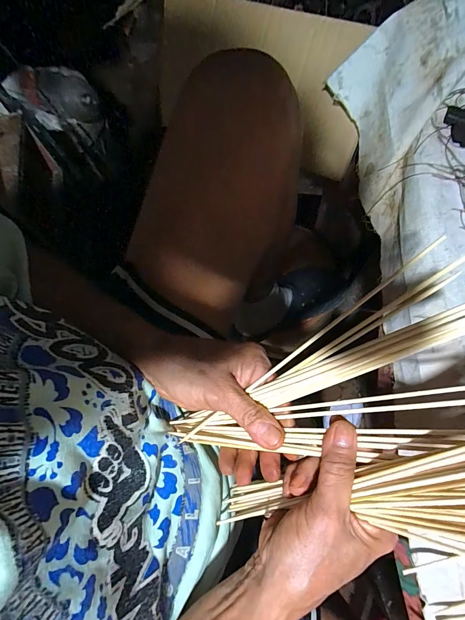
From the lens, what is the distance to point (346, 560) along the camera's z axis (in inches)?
6.55

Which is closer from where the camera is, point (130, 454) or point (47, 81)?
point (130, 454)

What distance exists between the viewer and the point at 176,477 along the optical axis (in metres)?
0.26

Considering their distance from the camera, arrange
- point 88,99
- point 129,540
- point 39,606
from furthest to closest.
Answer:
point 88,99
point 129,540
point 39,606

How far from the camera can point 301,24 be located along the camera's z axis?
42.0 cm

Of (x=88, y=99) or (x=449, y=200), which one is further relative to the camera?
(x=88, y=99)

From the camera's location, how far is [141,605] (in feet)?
0.66

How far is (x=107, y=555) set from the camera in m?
0.19

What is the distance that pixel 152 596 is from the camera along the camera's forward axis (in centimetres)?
20.9

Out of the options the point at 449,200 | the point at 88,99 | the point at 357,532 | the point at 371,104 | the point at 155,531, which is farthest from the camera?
the point at 88,99

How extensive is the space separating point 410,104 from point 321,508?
36.7 centimetres

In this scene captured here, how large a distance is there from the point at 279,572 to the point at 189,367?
143 millimetres

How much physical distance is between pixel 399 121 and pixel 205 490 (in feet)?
1.31

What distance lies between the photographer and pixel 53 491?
0.584ft

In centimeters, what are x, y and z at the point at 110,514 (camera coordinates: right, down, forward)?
(-7.9, 14.0, 20.8)

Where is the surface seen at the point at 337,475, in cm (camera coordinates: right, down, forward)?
(6.8, 10.7, 18.2)

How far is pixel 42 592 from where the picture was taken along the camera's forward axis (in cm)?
15.8

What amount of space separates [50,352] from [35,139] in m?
0.59

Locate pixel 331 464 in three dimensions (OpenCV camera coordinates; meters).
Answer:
(0.065, 0.101, 0.186)

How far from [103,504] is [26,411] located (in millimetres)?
90

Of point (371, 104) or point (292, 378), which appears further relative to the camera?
point (371, 104)

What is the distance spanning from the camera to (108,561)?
19.0 cm

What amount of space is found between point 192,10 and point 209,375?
519 millimetres
